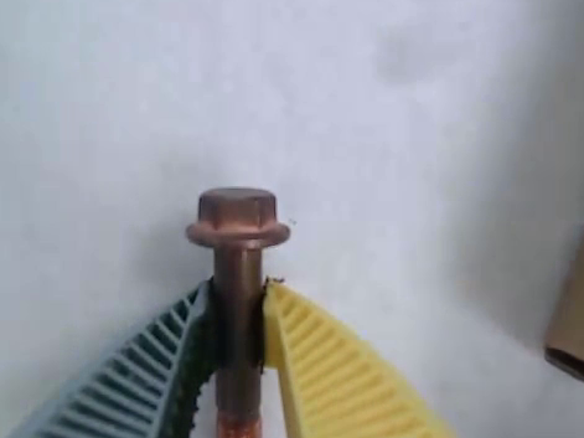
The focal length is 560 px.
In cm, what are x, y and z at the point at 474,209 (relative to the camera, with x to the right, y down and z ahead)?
(4.5, -0.3, 14.3)

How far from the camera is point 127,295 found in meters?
0.132

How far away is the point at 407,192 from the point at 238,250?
0.169 feet

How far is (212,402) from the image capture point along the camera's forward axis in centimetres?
13.0

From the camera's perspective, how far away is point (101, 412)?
8.5 centimetres

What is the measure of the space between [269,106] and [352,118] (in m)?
0.021

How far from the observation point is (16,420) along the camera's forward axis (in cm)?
12.7

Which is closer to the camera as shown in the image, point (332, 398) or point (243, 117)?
point (332, 398)

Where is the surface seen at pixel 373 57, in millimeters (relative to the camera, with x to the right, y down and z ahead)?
(20, -40, 140)

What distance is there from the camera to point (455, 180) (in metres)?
0.142

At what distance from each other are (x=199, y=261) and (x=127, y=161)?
30mm

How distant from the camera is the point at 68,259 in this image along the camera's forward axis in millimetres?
131

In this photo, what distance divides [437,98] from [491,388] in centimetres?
7.2

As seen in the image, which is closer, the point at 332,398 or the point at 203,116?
the point at 332,398

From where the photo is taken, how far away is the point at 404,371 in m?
0.138

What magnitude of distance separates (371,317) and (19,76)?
104 millimetres

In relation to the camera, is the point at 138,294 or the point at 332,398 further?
the point at 138,294

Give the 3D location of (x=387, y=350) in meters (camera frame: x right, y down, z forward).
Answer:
(0.023, 0.032, 0.138)

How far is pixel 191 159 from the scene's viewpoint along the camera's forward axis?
0.444ft

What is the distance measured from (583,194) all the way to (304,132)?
0.072 meters

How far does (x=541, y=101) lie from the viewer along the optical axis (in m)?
0.145
